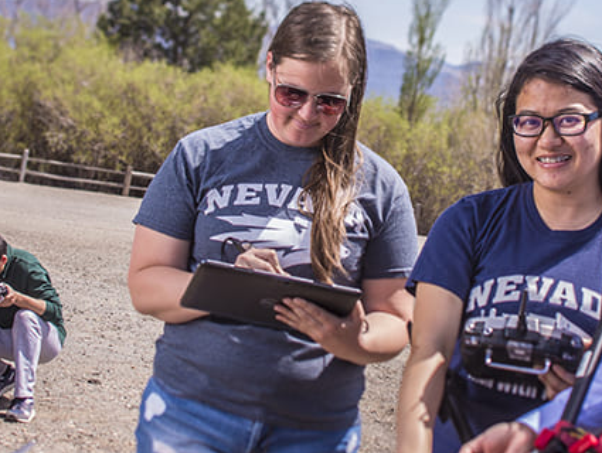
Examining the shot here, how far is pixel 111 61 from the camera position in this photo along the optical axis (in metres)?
36.2

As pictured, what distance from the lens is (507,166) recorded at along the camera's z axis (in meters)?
3.22

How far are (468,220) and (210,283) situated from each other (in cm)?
72

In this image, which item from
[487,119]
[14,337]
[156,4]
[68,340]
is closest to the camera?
[14,337]

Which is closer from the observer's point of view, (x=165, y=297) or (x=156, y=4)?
(x=165, y=297)

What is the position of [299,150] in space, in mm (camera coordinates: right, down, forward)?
(-3, -201, 3061)

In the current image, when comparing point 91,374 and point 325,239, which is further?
point 91,374

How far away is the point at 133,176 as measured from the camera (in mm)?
31598

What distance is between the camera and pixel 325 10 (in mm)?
3055

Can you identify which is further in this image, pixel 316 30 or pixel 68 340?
pixel 68 340

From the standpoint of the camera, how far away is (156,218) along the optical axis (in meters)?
3.02

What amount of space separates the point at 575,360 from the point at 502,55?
4216cm

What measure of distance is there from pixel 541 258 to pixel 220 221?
2.73 feet

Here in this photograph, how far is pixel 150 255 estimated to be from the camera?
3.01m

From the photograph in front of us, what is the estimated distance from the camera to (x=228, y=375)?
112 inches

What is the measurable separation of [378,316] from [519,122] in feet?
2.06

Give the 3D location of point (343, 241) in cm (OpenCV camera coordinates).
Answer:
(11, 4, 301)

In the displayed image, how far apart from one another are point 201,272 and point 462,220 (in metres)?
0.72

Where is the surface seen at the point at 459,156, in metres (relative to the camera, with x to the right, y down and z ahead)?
(4.62, -2.03, 33.18)

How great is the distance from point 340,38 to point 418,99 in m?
38.5

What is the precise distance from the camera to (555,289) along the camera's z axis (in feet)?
9.14

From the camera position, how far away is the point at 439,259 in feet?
9.54

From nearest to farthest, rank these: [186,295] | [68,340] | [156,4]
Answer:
[186,295] < [68,340] < [156,4]
